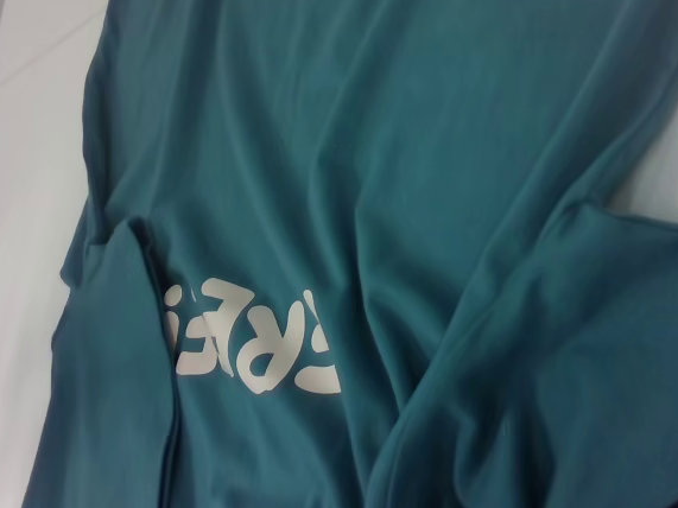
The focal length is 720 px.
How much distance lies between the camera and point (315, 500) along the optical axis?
0.989 ft

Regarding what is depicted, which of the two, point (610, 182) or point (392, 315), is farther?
point (392, 315)

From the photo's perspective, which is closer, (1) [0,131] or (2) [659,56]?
(2) [659,56]

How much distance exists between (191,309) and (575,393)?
25.3 cm

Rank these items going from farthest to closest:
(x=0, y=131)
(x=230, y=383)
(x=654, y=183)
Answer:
(x=0, y=131)
(x=230, y=383)
(x=654, y=183)

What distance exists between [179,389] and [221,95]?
0.18 m

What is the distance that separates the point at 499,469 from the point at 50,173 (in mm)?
530

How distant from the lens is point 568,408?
0.23 meters

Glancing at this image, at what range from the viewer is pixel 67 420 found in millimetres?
475

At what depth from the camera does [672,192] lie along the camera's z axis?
0.22 meters

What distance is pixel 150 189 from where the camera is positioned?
0.47m

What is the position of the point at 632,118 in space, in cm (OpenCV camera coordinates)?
(9.8, -4.5, 24.0)

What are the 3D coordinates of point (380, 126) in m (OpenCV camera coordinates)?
(0.019, -0.058, 0.329)

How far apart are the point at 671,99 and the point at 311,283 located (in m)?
0.17

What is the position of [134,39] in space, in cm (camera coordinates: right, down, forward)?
(-15.7, -16.5, 56.8)

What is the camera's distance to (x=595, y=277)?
9.01 inches

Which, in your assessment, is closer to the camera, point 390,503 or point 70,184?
point 390,503

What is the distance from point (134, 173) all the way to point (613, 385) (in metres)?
0.38

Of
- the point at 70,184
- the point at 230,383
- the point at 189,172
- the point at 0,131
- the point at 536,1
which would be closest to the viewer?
the point at 536,1

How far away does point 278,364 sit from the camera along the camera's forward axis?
337 mm

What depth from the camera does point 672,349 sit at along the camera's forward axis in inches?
8.28

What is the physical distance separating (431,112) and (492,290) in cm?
9.3

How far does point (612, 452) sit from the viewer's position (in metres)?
0.21
